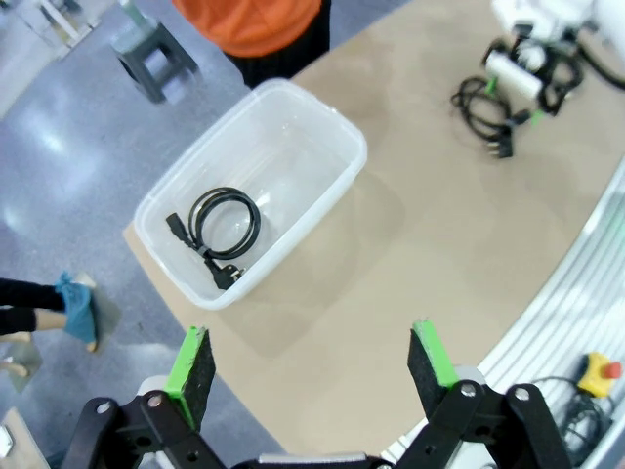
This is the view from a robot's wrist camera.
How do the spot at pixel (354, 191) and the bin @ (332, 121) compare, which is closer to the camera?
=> the bin @ (332, 121)
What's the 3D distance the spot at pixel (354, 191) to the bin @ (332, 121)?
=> about 13.1 centimeters
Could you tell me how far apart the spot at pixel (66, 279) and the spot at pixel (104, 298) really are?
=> about 22.2 centimeters
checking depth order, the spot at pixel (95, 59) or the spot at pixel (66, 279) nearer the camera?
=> the spot at pixel (66, 279)
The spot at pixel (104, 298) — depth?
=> about 157.9 centimeters
